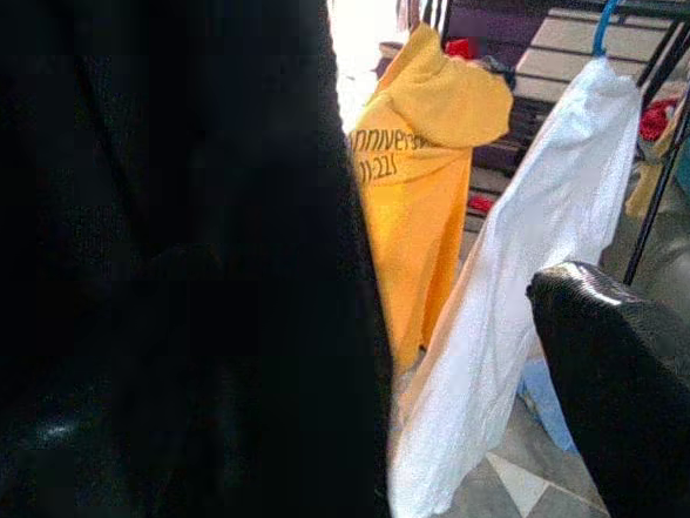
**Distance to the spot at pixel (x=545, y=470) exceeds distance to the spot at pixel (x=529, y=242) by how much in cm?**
36 centimeters

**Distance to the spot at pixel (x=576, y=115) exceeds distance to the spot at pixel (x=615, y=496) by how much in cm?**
38 centimeters

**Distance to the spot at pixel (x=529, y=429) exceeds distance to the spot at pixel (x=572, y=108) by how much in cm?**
49 centimeters

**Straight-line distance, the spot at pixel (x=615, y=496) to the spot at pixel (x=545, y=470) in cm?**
94 centimeters

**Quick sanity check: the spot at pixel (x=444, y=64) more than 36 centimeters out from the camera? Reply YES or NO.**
YES

